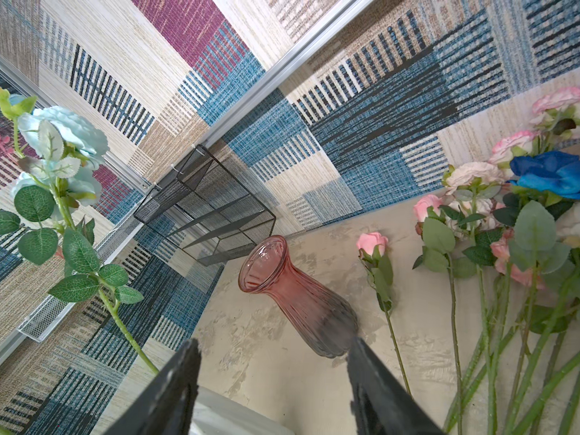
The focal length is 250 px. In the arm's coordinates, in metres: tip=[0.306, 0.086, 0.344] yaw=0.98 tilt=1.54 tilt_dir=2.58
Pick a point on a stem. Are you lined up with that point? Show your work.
Stem: at (111, 309)
Going straight down, the gripper lands: below the picture
Gap right in the picture ≈ -0.232 m
Gap up in the picture ≈ 0.143 m
Picture right, in the arm's axes = (cos(yaw), sin(yaw)) = (cos(0.98), sin(0.98)) = (0.557, 0.830)
Picture up, in the arm's axes = (-sin(yaw), cos(yaw)) = (-0.830, 0.557)
Move = gap right * picture right + gap up * picture up = -0.232 * (0.557, 0.830) + 0.143 * (-0.830, 0.557) = (-0.248, -0.113) m
Goal = tip + move = (0.306, 0.086) + (-0.248, -0.113) = (0.058, -0.027) m
Length of the move = sqrt((-0.248)^2 + (-0.113)^2) = 0.273 m
Lined up (within 0.02 m)? 0.273 >= 0.02, so no
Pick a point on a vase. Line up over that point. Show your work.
Vase: at (322, 316)
Going straight down, the gripper lands: below the picture
Gap right in the picture ≈ -0.086 m
Gap up in the picture ≈ 0.212 m
Picture right, in the arm's axes = (cos(yaw), sin(yaw)) = (cos(0.98), sin(0.98)) = (0.557, 0.830)
Picture up, in the arm's axes = (-sin(yaw), cos(yaw)) = (-0.830, 0.557)
Move = gap right * picture right + gap up * picture up = -0.086 * (0.557, 0.830) + 0.212 * (-0.830, 0.557) = (-0.224, 0.047) m
Goal = tip + move = (0.306, 0.086) + (-0.224, 0.047) = (0.082, 0.133) m
Length of the move = sqrt((-0.224)^2 + 0.047^2) = 0.229 m
Lined up already (within 0.02 m)? 0.229 >= 0.02, so no
